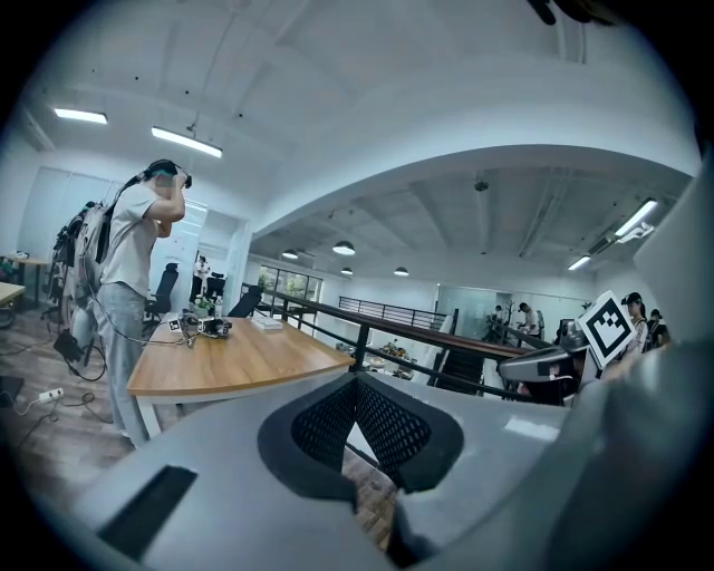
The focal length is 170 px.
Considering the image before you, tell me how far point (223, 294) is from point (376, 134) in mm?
4825

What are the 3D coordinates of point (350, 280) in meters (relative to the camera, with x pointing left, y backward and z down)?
(0.254, -8.798, -0.389)

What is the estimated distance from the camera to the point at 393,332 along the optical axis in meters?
1.05

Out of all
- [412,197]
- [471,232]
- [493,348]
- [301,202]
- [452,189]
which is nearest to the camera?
[493,348]

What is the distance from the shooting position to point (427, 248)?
6.17 m

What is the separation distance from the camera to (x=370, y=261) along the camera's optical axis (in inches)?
304.29

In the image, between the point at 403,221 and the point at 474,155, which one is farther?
the point at 403,221

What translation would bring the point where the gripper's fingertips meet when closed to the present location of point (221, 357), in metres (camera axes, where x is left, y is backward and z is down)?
(0.604, -0.494, 0.256)

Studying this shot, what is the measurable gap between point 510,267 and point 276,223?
6852 mm

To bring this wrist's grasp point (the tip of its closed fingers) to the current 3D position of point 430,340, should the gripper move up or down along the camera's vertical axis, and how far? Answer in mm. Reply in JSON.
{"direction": "down", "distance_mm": 246}

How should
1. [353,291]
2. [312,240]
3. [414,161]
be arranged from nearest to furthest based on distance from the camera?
[414,161] < [312,240] < [353,291]

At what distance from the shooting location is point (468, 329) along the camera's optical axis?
5.51 m

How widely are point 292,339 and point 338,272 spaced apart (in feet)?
22.70

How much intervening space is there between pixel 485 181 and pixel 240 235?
4.87m

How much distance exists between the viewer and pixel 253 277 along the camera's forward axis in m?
5.92

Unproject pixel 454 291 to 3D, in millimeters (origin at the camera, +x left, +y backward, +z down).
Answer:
(-3807, -5973, 143)

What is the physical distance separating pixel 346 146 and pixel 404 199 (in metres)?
2.39

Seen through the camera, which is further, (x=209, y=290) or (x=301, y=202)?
(x=209, y=290)

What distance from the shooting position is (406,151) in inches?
43.42

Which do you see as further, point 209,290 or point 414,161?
point 209,290

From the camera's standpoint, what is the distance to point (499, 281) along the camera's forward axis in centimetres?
471.9

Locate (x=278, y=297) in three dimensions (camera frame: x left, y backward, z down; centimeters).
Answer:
(105.2, -218.3, 12.7)

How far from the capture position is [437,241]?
17.753ft

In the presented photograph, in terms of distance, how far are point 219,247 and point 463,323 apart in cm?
898.5

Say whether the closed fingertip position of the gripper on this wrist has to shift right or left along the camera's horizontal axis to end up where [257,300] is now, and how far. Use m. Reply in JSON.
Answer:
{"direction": "left", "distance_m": 1.315}

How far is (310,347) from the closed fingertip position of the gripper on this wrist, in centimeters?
99.2

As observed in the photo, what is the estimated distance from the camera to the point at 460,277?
5.51 m
